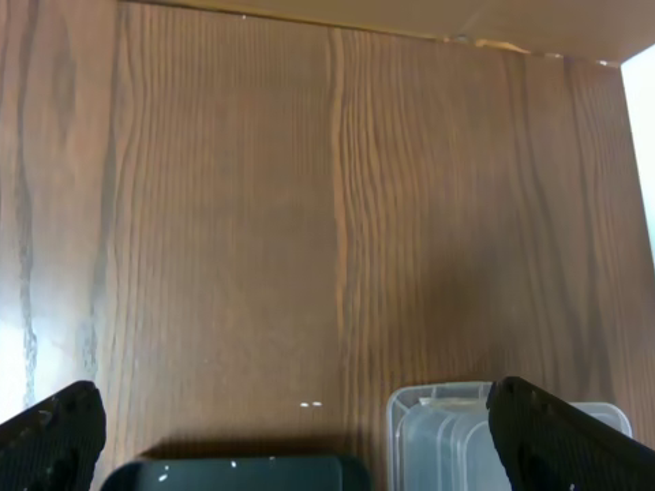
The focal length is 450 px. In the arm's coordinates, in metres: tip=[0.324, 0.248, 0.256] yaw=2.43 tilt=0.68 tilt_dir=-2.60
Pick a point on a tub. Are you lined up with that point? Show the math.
Tub: pixel (453, 430)
Going straight down, the gripper lands at: (207, 349)
Gap right in the picture ≈ 0.153 m
Gap up in the picture ≈ -0.047 m
Picture right, in the arm's axes = (cos(yaw), sin(yaw)) = (cos(2.43), sin(2.43)) = (-0.757, 0.653)
Picture up, in the arm's axes = (-sin(yaw), cos(yaw)) = (-0.653, -0.757)
Move = gap right × picture right + gap up × picture up = 0.153 × (-0.757, 0.653) + (-0.047) × (-0.653, -0.757) = (-0.085, 0.135) m
Target = tip + move = (0.324, 0.248) + (-0.085, 0.135) = (0.239, 0.383) m
Distance to move = √((-0.085)² + 0.135²) = 0.160 m
Lined up (within 0.02 m)? 0.160 ≥ 0.02, so no
